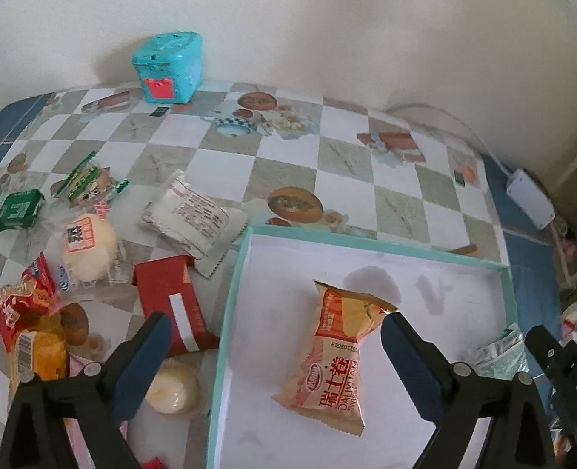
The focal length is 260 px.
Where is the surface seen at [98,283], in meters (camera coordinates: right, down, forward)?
(-0.166, 0.043, 0.183)

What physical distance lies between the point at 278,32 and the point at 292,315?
1.136ft

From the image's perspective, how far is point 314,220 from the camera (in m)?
0.246

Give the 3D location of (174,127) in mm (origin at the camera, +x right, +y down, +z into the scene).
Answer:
(-140, -133, 283)

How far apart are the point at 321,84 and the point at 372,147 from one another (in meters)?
0.129

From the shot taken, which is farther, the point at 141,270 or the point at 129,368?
the point at 141,270

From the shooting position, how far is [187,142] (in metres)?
0.273

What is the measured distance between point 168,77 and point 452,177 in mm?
408

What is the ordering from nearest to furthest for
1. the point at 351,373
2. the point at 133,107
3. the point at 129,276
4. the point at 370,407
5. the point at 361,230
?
the point at 351,373 < the point at 370,407 < the point at 129,276 < the point at 361,230 < the point at 133,107

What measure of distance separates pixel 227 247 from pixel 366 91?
0.309 m

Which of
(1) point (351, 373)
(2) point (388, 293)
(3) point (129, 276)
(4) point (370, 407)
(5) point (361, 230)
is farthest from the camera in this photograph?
(5) point (361, 230)

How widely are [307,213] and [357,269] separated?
71 mm

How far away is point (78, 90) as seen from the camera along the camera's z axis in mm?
307

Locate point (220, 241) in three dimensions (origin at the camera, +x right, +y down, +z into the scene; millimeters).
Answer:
(-58, 5, 216)

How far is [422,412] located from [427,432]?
16.9 centimetres

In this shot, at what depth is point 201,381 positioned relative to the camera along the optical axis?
16.5 centimetres

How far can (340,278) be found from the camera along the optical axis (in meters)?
0.216

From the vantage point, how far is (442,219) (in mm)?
275

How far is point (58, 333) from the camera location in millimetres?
131

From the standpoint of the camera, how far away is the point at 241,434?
0.484 feet

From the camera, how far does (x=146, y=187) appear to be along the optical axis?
0.776ft

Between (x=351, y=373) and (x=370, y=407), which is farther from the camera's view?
(x=370, y=407)

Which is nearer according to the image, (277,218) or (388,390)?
(388,390)
